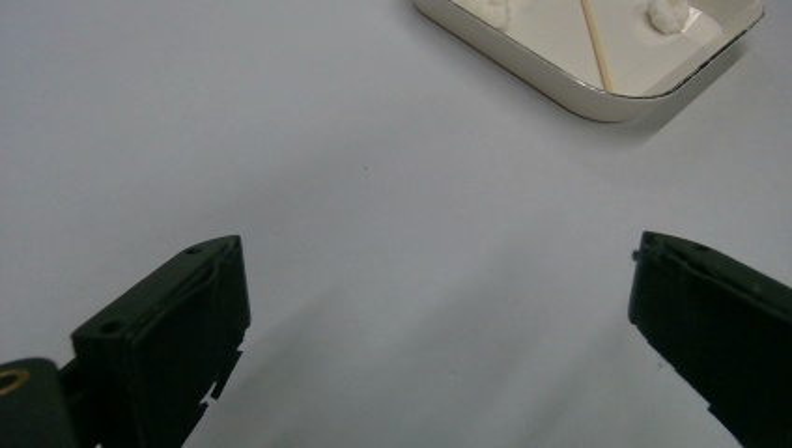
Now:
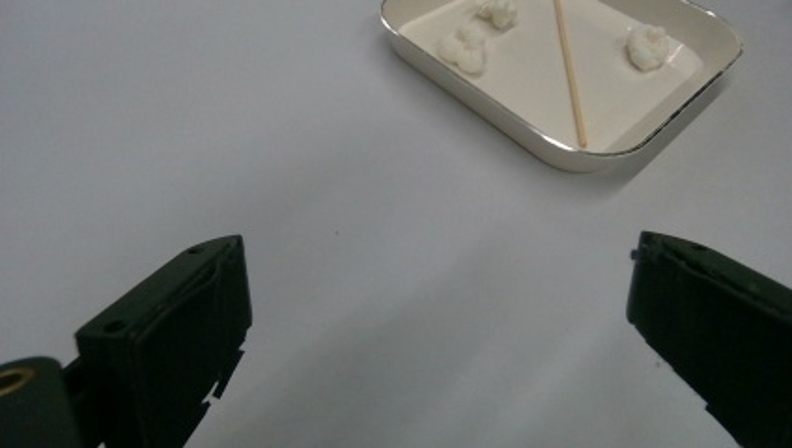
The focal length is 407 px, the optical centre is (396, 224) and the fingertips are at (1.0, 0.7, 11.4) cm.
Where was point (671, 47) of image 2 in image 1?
[691, 12]
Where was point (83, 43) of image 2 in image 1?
out of view
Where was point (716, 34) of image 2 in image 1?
[733, 2]
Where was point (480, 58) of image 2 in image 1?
[505, 14]
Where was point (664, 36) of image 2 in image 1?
[684, 1]
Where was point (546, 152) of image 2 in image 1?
[574, 96]
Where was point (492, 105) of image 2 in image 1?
[519, 50]
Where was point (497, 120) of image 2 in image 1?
[525, 67]
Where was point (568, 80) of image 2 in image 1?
[591, 38]
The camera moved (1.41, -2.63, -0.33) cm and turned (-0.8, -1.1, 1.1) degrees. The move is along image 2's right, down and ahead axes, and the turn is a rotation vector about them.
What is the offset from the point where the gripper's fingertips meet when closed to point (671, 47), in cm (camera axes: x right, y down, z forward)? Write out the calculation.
In image 1: (691, 12)
Lens distortion: small
Corrected for the turn = (691, 12) rotated by (0.8, 1.1, -1.1) degrees = (701, -4)
Parallax in y = -4 - 47 = -51 px
Pixels from centre = -4 - 224 = -228 px
Depth = (focal length * move down - pixels from centre * move ahead) / parallax = (407 * (-2.63) - (-228) * (-0.33)) / (-51) = (-1070.41 - 75.24) / (-51) = -1145.65 / (-51) = 22.5 cm
Right of the camera: about 15.4 cm
Down from the camera: about -9.9 cm
Offset = (right, down, depth) - fingertips = (15.4, -9.9, 22.5) - (1.0, 0.7, 11.4) = (14.4, -10.6, 11.1) cm
Between the fingers? no
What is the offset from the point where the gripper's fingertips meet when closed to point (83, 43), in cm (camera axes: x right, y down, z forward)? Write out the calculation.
In image 1: out of view, so can't triangulate
Depth: about 21.2 cm
Right of the camera: about -16.5 cm
Down from the camera: about -9.5 cm
Offset = (right, down, depth) - fingertips = (-16.5, -9.5, 21.2) - (1.0, 0.7, 11.4) = (-17.5, -10.2, 9.8) cm
Between the fingers? no
